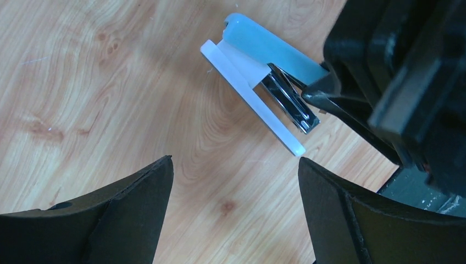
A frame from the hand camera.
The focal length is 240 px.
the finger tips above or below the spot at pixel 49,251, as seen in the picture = Above.
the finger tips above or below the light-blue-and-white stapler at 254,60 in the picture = Below.
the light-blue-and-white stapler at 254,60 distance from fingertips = 3 inches.
